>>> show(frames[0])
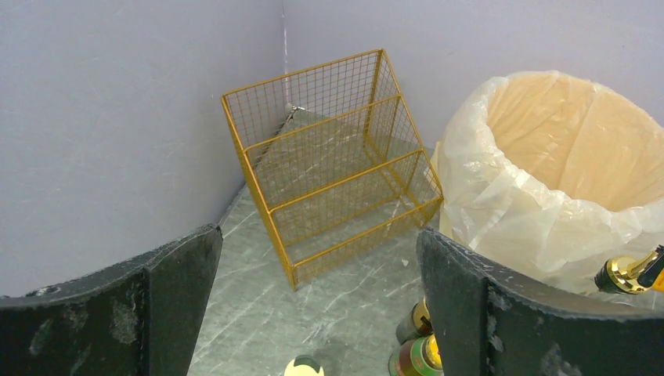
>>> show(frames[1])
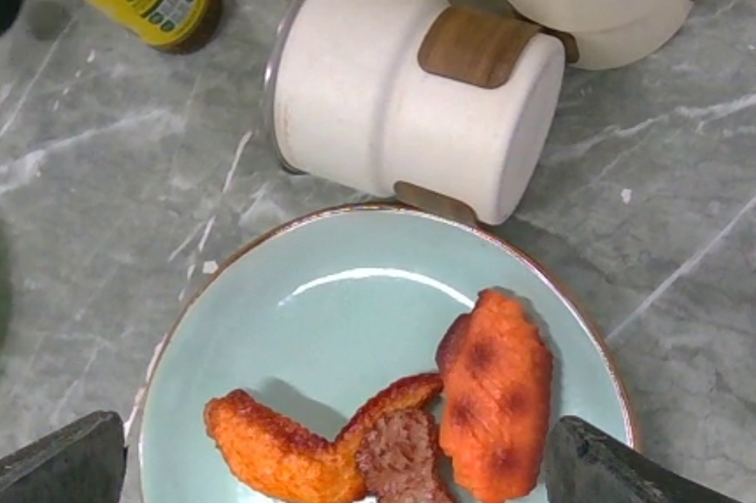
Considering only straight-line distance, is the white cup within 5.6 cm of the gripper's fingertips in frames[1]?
no
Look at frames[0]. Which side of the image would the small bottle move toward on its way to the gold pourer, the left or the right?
right
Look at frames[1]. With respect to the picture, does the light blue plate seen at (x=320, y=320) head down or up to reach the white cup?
up
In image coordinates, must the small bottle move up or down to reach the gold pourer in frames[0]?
up
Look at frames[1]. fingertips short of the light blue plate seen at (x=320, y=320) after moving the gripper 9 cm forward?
yes
